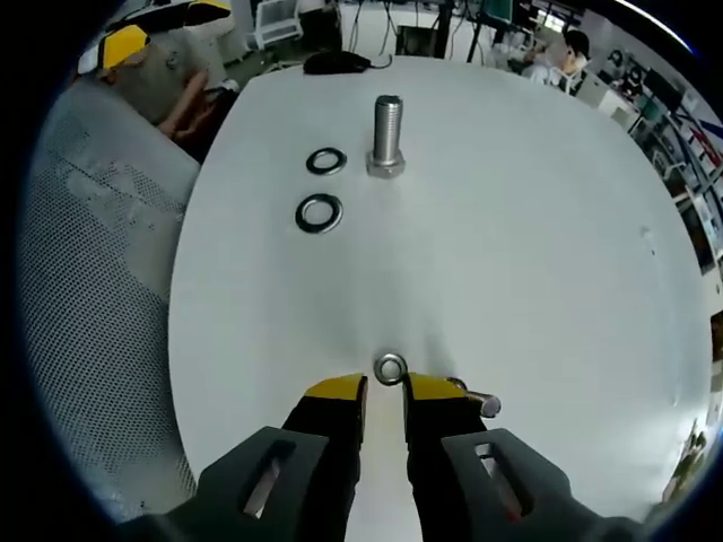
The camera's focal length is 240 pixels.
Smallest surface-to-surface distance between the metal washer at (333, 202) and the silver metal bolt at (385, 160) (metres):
0.034 meters
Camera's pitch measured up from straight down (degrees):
22 deg
